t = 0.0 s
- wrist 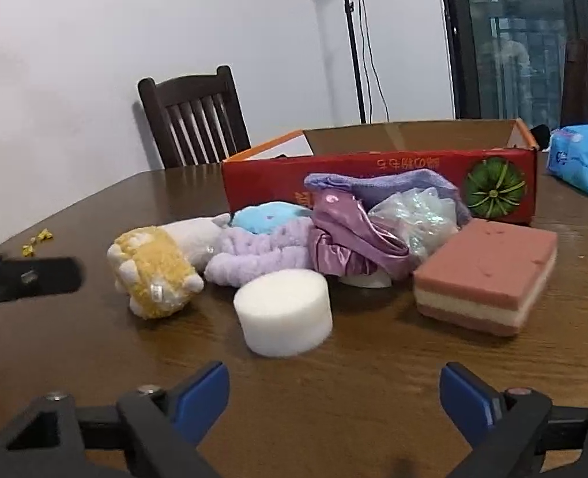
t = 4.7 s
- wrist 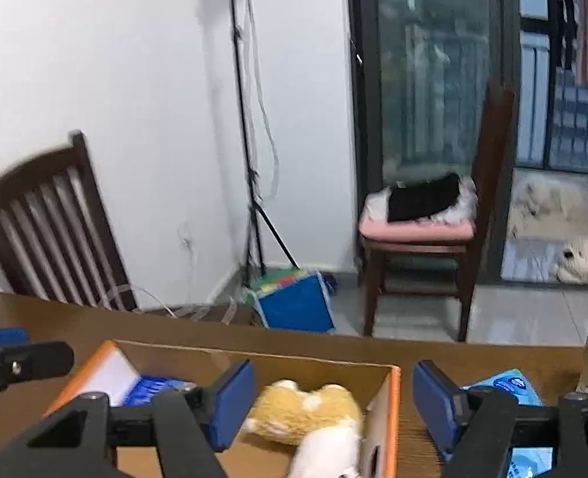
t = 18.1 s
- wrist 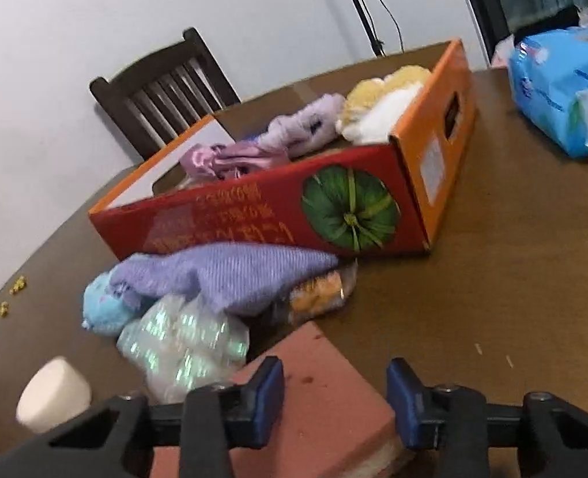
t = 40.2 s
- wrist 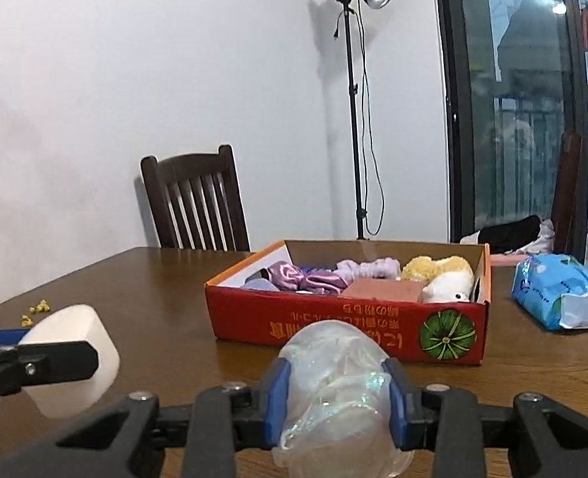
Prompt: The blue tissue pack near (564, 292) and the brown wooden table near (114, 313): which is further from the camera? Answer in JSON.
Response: {"answer": "brown wooden table"}

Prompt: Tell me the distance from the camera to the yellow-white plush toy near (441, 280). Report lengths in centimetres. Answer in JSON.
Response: {"answer_cm": 51.1}

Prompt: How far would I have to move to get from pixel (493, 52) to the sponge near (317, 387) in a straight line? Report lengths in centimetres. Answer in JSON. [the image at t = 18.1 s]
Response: {"answer_cm": 183.3}

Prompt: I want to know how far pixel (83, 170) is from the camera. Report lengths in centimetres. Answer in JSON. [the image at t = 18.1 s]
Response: {"answer_cm": 93.4}

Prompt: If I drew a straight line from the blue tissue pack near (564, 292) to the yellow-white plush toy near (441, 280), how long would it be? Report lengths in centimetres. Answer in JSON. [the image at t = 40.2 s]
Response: {"answer_cm": 15.6}

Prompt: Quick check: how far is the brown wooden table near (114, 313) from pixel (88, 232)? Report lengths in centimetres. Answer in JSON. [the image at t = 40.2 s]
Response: {"answer_cm": 41.3}

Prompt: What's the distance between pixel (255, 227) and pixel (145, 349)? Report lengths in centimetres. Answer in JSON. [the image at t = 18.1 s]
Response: {"answer_cm": 11.6}

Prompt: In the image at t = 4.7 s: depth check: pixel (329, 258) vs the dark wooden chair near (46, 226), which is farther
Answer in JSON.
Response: {"answer": "pixel (329, 258)"}

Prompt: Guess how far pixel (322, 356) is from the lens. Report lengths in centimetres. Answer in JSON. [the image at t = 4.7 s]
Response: {"answer_cm": 51.1}

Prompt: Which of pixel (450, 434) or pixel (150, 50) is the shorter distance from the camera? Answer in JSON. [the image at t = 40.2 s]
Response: {"answer": "pixel (450, 434)"}

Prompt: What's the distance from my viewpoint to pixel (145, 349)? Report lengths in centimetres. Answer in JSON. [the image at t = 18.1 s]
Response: {"answer_cm": 19.0}

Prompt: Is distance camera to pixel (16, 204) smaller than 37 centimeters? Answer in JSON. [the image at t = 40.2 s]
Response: {"answer": false}

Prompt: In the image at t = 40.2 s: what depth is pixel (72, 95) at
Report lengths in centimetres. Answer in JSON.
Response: {"answer_cm": 89.5}

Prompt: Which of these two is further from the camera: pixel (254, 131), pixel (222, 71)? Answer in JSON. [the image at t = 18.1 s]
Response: {"answer": "pixel (222, 71)"}

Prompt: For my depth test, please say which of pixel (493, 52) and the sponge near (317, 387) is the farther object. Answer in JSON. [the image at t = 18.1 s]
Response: {"answer": "pixel (493, 52)"}

